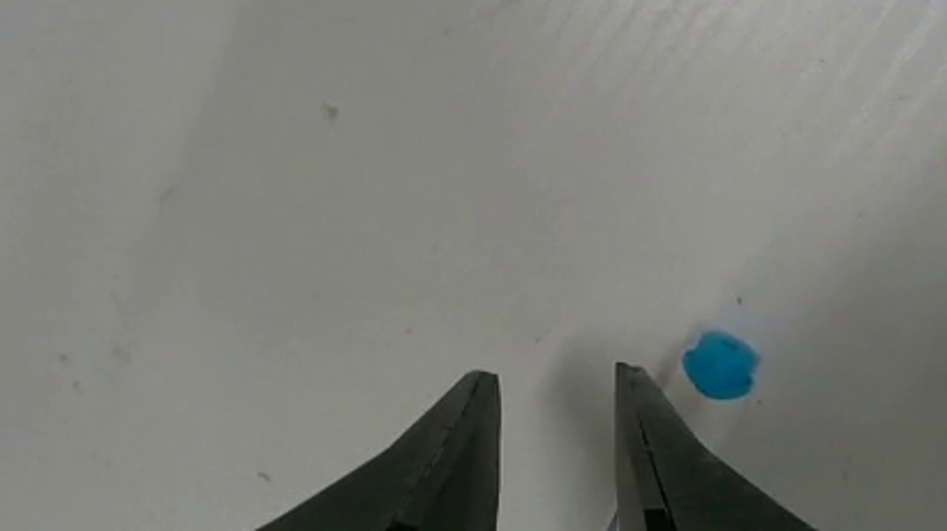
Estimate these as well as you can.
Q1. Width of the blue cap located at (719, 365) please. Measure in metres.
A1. Looks like 0.013 metres.

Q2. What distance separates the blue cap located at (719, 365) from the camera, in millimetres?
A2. Somewhere near 162 millimetres.

